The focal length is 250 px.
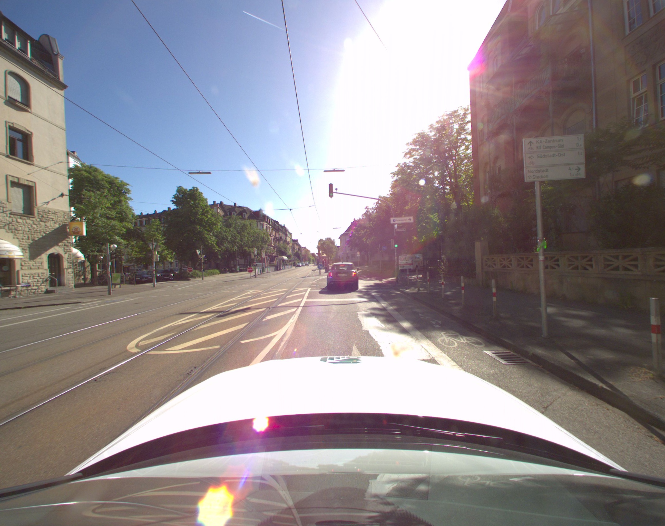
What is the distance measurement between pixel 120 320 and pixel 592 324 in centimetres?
1172

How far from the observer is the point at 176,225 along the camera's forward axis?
1398 inches

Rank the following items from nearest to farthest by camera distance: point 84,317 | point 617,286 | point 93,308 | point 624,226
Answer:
point 617,286 < point 624,226 < point 84,317 < point 93,308

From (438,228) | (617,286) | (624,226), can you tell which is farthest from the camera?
(438,228)

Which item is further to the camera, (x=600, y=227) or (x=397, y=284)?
(x=397, y=284)

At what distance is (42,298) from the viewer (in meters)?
14.6

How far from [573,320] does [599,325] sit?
16.4 inches

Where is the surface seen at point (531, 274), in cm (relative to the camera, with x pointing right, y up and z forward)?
(663, -43, 849)

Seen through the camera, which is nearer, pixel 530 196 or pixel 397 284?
pixel 530 196

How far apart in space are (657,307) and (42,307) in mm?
22179

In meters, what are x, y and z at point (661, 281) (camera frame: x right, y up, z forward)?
(6.82, -0.42, 5.23)

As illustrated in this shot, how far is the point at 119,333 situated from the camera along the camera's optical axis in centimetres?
577

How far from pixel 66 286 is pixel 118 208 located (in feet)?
64.1

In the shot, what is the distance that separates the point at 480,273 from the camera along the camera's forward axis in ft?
36.7

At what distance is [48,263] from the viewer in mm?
17223

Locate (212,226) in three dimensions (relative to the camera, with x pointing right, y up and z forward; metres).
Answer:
(-19.22, 5.32, 38.20)

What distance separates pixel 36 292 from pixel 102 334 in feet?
58.4

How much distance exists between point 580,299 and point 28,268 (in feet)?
92.1

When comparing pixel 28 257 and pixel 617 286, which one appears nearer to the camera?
pixel 617 286

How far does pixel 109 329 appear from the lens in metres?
6.25

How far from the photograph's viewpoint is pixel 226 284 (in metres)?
20.7

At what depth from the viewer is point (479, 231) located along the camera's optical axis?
1143 centimetres

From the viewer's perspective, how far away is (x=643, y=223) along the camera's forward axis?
6.71m
